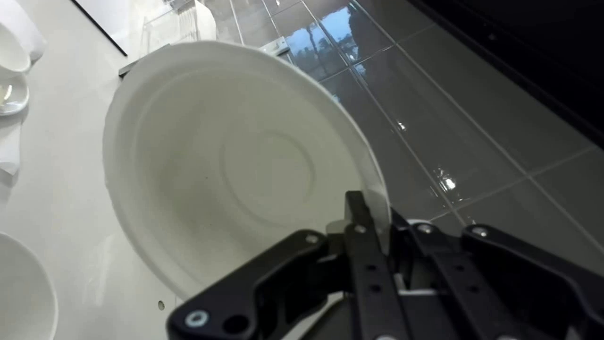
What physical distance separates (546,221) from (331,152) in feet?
1.280

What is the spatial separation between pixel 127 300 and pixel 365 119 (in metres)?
0.469

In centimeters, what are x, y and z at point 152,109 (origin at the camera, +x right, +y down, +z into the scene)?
(-7.8, -3.2, 17.6)

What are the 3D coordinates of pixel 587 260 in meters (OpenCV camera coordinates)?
(0.320, 0.101, 0.393)

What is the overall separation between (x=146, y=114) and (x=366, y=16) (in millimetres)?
796

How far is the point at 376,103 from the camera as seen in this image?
25.77 inches

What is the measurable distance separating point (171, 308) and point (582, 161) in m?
0.594

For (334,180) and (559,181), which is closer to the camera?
(334,180)

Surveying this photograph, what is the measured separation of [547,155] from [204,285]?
48.6 centimetres

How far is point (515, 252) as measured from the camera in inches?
4.44

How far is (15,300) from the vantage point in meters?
0.211

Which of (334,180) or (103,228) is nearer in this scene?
(334,180)

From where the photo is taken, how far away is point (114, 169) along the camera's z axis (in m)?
0.186

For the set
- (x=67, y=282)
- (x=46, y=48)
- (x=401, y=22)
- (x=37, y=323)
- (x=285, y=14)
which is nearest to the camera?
(x=37, y=323)

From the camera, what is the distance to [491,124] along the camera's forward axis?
53.8cm

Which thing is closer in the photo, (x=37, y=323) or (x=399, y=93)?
(x=37, y=323)

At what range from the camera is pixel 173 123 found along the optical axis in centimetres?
18.6

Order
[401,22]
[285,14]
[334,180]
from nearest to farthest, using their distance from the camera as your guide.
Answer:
[334,180] < [401,22] < [285,14]

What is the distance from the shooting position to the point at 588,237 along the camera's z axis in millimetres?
404

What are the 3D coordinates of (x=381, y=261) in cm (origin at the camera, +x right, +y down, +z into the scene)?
(2.3, 2.7, 10.2)

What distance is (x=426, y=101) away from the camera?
2.017 ft

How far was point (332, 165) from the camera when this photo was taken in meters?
0.181

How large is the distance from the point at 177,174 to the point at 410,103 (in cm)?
51.2
